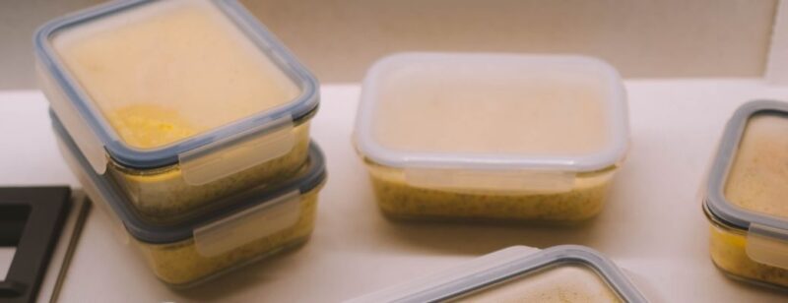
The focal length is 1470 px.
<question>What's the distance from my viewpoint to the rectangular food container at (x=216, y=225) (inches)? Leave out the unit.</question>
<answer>41.6</answer>
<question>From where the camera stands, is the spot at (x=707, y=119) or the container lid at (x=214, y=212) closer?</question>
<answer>container lid at (x=214, y=212)</answer>
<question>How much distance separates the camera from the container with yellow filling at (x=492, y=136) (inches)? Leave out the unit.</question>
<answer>45.1</answer>
